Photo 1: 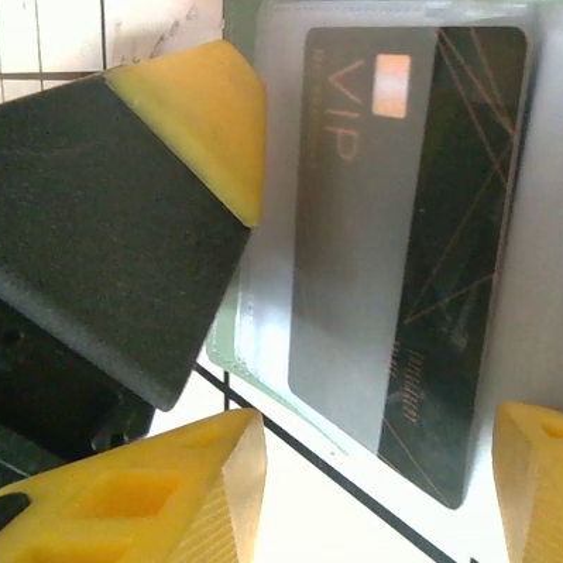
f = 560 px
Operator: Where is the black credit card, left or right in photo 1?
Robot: Right.
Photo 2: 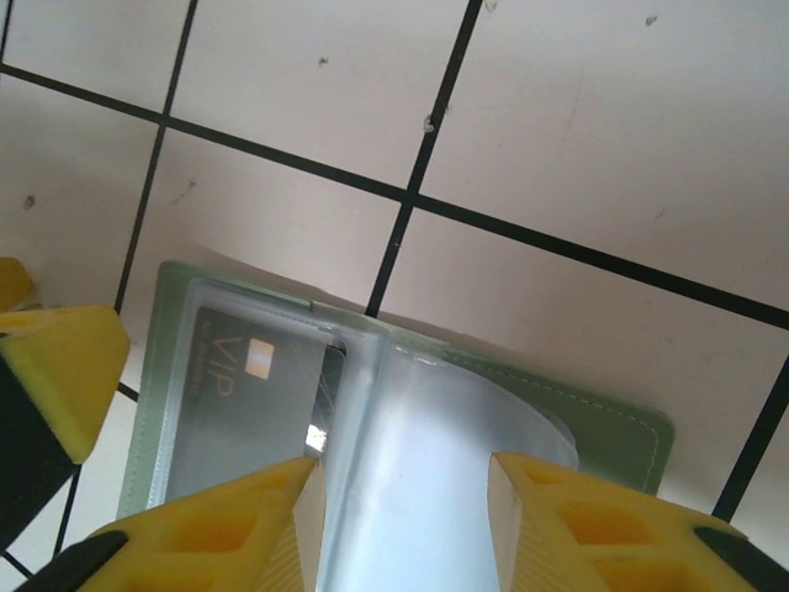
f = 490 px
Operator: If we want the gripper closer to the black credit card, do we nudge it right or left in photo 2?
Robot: Left.
